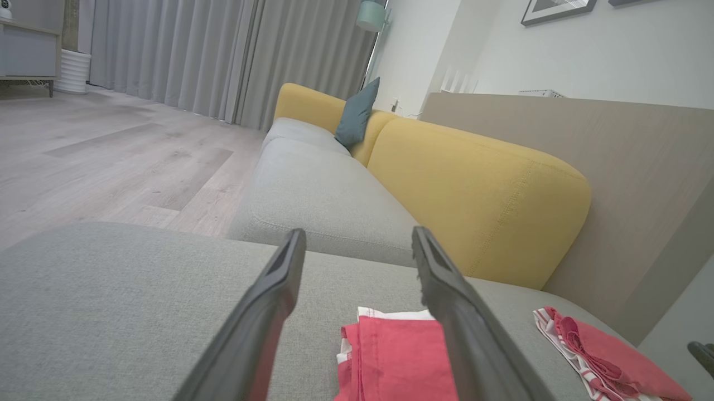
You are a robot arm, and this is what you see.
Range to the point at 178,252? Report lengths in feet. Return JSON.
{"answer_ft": 1.2}

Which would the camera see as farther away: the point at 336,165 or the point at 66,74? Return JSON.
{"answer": "point at 66,74"}

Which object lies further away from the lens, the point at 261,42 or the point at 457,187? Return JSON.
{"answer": "point at 261,42"}

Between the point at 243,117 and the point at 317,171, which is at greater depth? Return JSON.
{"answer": "point at 243,117"}

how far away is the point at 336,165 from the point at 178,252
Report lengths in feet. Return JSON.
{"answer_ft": 3.0}

